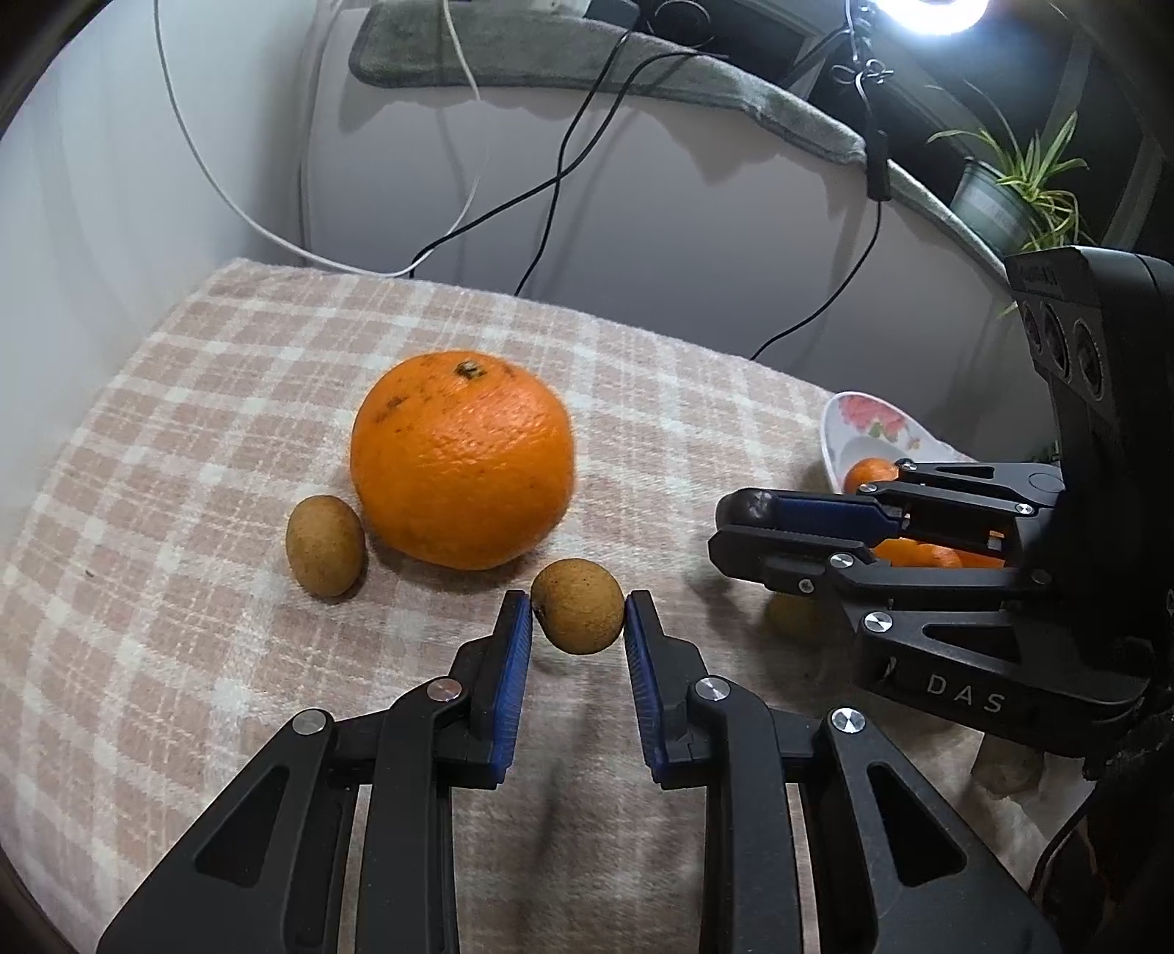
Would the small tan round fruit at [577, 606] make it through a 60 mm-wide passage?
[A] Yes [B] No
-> A
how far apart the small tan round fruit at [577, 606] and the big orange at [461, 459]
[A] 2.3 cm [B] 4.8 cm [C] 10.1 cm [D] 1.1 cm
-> B
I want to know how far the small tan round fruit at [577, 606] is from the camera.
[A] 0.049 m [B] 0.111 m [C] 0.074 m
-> B
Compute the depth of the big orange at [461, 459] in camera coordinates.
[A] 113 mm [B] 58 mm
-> A
